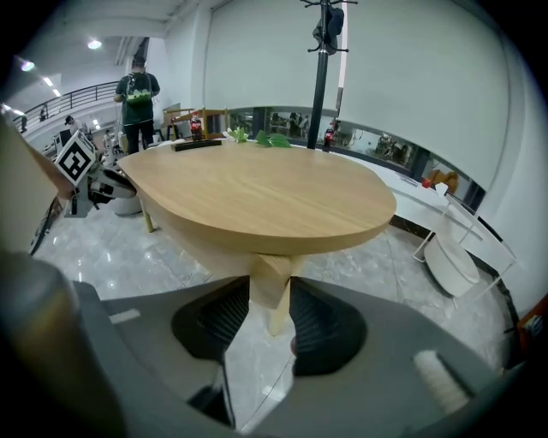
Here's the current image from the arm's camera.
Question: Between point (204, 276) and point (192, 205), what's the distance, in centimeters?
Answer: I'd say 49.9 centimeters.

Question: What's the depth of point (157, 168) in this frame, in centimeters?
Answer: Somewhere near 15.4 centimeters.

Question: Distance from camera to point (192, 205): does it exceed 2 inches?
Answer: Yes.

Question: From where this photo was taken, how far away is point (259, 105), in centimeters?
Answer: About 104.7 centimeters.

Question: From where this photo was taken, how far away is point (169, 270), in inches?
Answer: About 17.3 inches.

